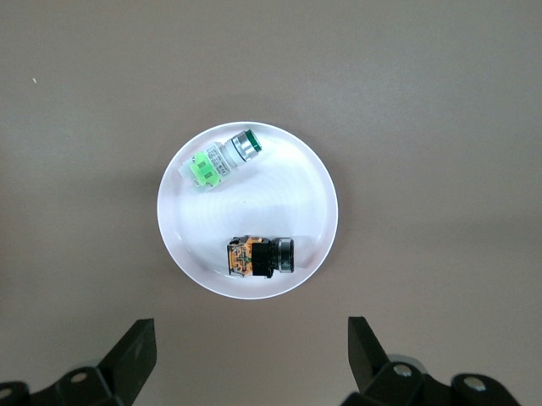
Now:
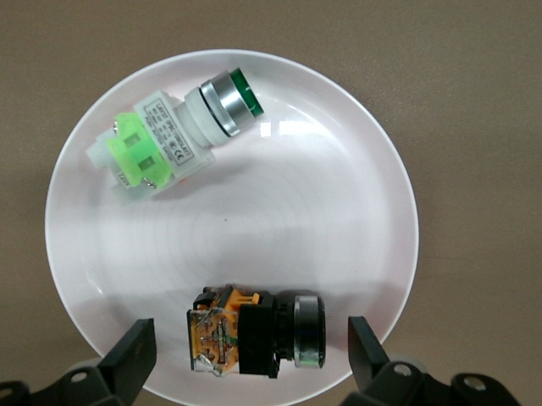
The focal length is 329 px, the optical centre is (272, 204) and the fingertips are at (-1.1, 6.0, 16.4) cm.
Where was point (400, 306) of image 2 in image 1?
[330, 242]
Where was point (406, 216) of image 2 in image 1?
[332, 198]
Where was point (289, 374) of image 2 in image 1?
[277, 277]
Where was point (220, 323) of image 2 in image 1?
[243, 251]
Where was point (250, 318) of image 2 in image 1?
[257, 248]
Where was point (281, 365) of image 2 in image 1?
[273, 273]
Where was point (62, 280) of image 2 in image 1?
[164, 233]
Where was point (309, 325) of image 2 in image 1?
[285, 251]
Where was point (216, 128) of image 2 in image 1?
[239, 157]
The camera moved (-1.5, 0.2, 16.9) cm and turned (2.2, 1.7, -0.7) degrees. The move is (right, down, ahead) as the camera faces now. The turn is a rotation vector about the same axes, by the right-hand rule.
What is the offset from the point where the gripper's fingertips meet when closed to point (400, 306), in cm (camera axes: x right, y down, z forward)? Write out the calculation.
In image 1: (330, 242)
Lens distortion: small
Without the rotation = (330, 242) rotated by (-2.2, -1.7, 0.7) degrees = (320, 255)
Parallax in x = 320 - 400 = -80 px
Pixels from centre = 320 - 272 = 48 px
Depth = (focal length · move right - pixels from centre · move ahead) / parallax = (329 · (-1.5) - 48 · 16.9) / (-80) = (-493.5 - 811.2) / (-80) = -1304.7 / (-80) = 16.3 cm
Right of the camera = (x - centre x) · depth / focal length = (400 - 272) · 16.3 / 329 = 6.3 cm
Down from the camera = (y - centre y) · depth / focal length = (306 - 204) · 16.3 / 329 = 5.1 cm
Offset = (right, down, depth) - fingertips = (6.3, 5.1, 16.3) - (-1.1, 6.0, 16.4) = (7.4, -0.9, -0.1) cm
Between the fingers? no
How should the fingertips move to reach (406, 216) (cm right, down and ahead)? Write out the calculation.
In image 1: (332, 198)
Lens distortion: small
Without the rotation = (332, 198) rotated by (-2.2, -1.7, 0.7) degrees = (322, 211)
Parallax in x = 322 - 406 = -84 px
Pixels from centre = 322 - 272 = 50 px
Depth = (focal length · move right - pixels from centre · move ahead) / parallax = (329 · (-1.5) - 50 · 16.9) / (-84) = (-493.5 - 845) / (-84) = -1338.5 / (-84) = 15.9 cm
Right of the camera = (x - centre x) · depth / focal length = (406 - 272) · 15.9 / 329 = 6.5 cm
Down from the camera = (y - centre y) · depth / focal length = (216 - 204) · 15.9 / 329 = 0.6 cm
Offset = (right, down, depth) - fingertips = (6.5, 0.6, 15.9) - (-1.1, 6.0, 16.4) = (7.6, -5.4, -0.5) cm
Between the fingers? no
